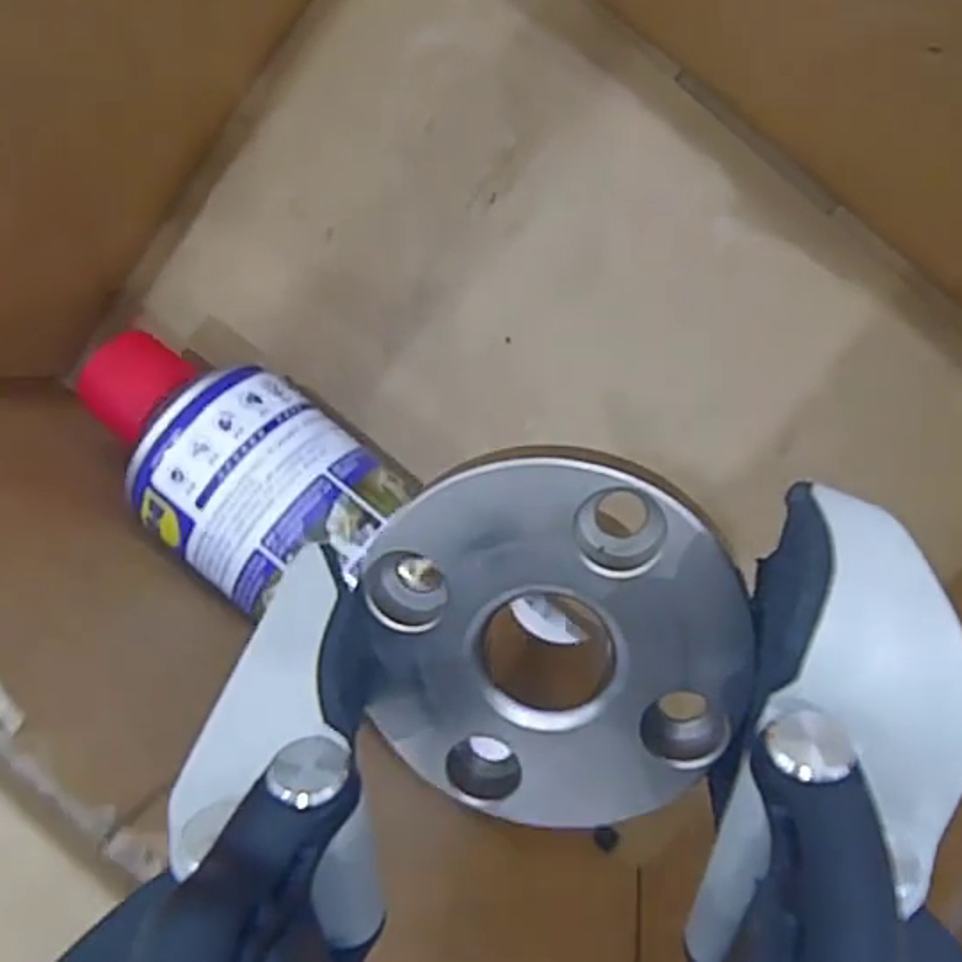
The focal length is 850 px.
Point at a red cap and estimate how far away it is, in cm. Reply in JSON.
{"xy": [134, 377], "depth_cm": 26.2}
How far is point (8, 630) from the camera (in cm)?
19.9
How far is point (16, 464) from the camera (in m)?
0.252
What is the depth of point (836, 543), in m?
0.091
